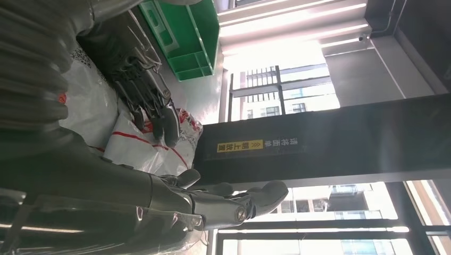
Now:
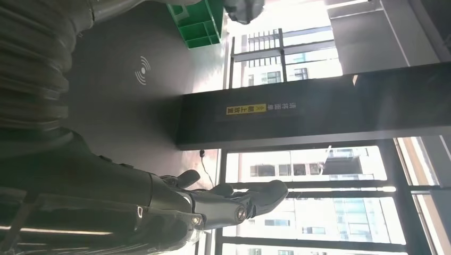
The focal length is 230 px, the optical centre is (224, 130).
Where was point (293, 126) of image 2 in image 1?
[296, 166]
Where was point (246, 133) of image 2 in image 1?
[240, 174]
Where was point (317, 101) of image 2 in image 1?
[322, 136]
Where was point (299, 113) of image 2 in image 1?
[301, 151]
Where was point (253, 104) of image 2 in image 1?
[249, 140]
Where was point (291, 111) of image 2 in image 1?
[292, 148]
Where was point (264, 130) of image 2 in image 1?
[261, 171]
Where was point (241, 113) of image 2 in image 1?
[234, 151]
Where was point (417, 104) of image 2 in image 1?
[443, 140]
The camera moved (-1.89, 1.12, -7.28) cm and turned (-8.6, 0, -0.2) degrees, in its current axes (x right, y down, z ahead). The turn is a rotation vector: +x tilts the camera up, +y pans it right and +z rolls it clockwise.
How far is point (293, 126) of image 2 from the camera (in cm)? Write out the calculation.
Match in image 1: (296, 166)
Lens distortion: small
Corrected for the turn = (296, 166) rotated by (8.6, 0, 0.2) degrees = (295, 131)
Parallax in y = 131 − 126 = 5 px, too small to triangulate
Depth by eye ≈ 47.3 cm
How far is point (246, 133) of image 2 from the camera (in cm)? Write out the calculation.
Match in image 1: (240, 174)
Lens distortion: small
Corrected for the turn = (240, 174) rotated by (8.6, 0, 0.2) degrees = (240, 139)
Parallax in x = 240 − 246 = -6 px, too small to triangulate
Depth by eye ≈ 49.6 cm
